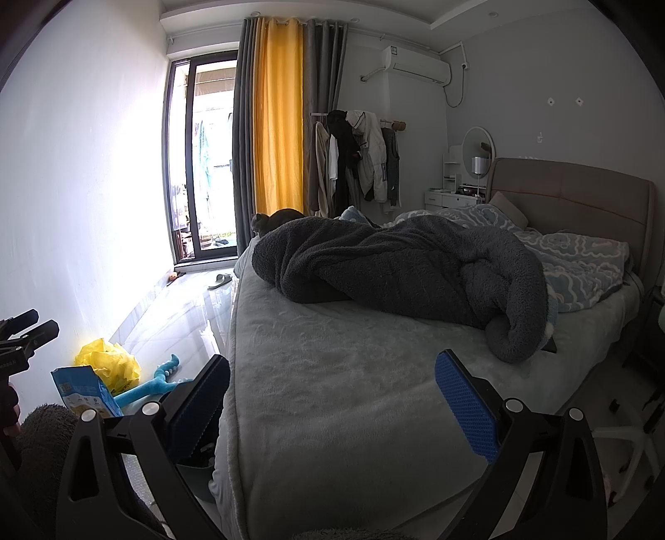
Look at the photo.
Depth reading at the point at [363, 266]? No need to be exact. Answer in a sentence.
I'd say 0.6 m.

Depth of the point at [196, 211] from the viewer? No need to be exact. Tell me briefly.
Looks like 2.3 m.

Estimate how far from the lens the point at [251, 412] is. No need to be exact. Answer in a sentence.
The depth is 0.3 m.

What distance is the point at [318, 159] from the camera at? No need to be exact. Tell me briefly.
About 1.9 m from the camera.

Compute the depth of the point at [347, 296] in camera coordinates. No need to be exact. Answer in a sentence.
I'd estimate 0.7 m.

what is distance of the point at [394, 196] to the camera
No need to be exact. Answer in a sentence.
It's about 2.2 m away.

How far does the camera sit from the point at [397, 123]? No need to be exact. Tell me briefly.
Somewhere near 2.1 m.

